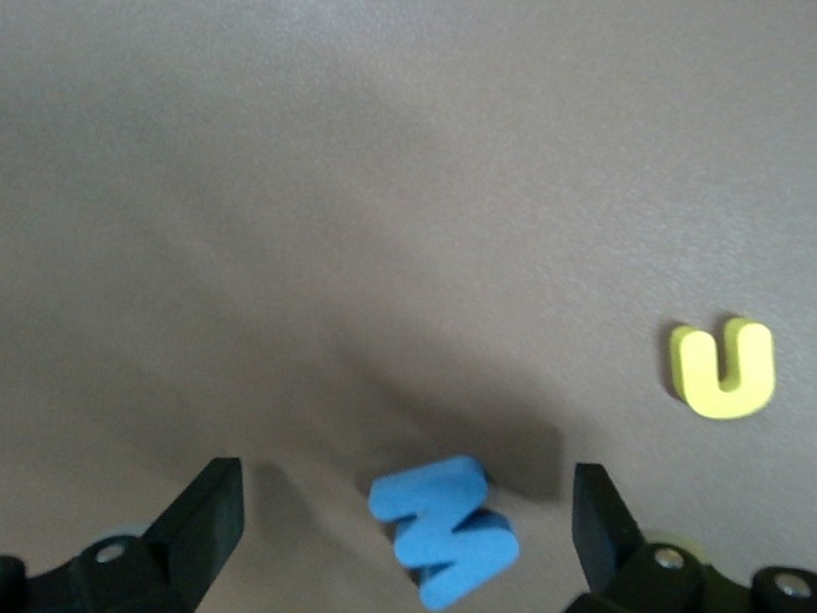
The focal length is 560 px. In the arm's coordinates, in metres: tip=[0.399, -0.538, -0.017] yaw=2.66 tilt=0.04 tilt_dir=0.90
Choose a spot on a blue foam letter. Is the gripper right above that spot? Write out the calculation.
Blue foam letter: pixel (458, 547)
Where the gripper would land: (409, 490)
Gap right in the picture ≈ 0.014 m
Gap up in the picture ≈ -0.009 m
Picture right, in the arm's axes = (cos(yaw), sin(yaw)) = (cos(2.66), sin(2.66)) = (-0.886, 0.463)
Picture up, in the arm's axes = (-sin(yaw), cos(yaw)) = (-0.463, -0.886)
Move = gap right · picture right + gap up · picture up = 0.014 · (-0.886, 0.463) + (-0.009) · (-0.463, -0.886) = (-0.008, 0.014) m
Goal = tip + move = (0.399, -0.538) + (-0.008, 0.014) = (0.391, -0.524) m
Distance to move = √((-0.008)² + 0.014²) = 0.016 m
Lined up (within 0.02 m)? 0.016 < 0.02, so yes
